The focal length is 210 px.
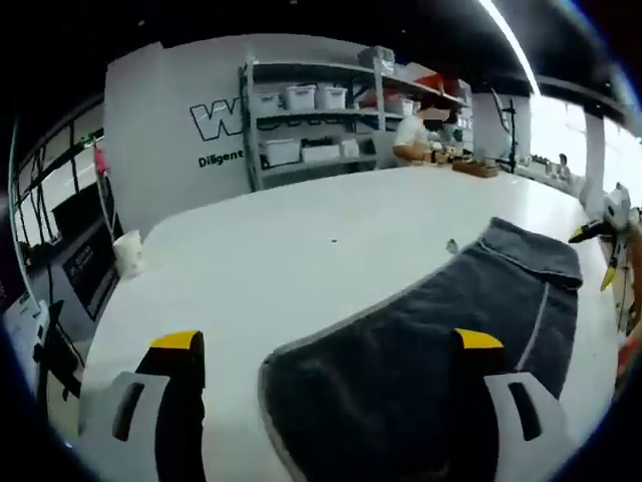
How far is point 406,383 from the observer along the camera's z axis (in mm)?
143

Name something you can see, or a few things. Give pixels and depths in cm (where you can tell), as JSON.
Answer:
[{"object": "white table", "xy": [291, 241], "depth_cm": 41.3}, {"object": "grey towel", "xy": [431, 341], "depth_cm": 17.7}, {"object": "person", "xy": [412, 136], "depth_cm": 133.5}, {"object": "white cup", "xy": [127, 252]}]

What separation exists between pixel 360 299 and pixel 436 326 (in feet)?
0.326

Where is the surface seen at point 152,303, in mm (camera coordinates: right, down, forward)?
(-284, 103, 253)

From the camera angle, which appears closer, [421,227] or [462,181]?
[421,227]

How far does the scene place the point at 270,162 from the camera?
2074 millimetres

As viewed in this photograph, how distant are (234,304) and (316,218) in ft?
1.004

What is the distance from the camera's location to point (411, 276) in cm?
28.2

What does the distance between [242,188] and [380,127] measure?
1809 millimetres

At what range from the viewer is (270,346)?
0.197 m

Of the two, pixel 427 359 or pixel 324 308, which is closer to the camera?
pixel 427 359

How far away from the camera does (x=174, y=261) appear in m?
0.376

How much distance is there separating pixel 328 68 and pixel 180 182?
6.902 ft

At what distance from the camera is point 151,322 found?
8.46 inches

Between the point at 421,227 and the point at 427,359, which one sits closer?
the point at 427,359

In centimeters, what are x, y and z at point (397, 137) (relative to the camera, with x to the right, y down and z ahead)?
(54.4, -78.3, 140.7)

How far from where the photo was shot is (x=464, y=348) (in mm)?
71

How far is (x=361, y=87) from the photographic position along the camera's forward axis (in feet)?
8.382
